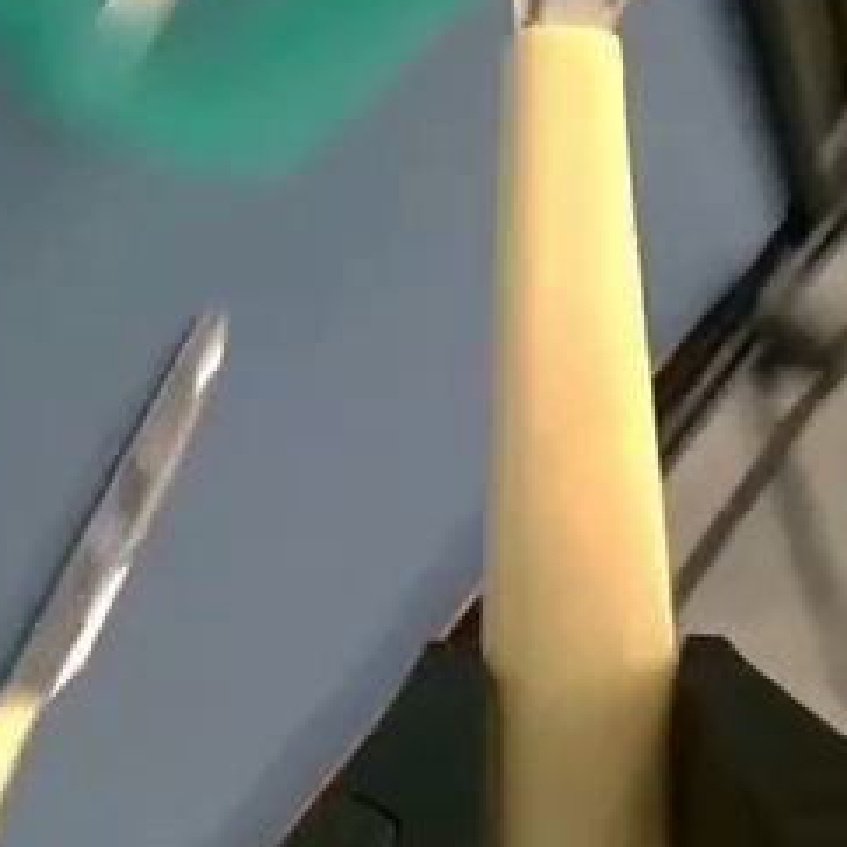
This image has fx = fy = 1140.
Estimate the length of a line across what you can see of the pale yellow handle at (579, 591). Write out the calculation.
Actual span ≈ 1.6 cm
Edge pixels: (487, 594), (665, 589)
Span in the image = √((665 - 487)² + (594 - 589)²) = 178 px
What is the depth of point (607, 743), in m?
0.10
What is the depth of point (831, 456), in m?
2.40
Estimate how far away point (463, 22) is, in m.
0.34
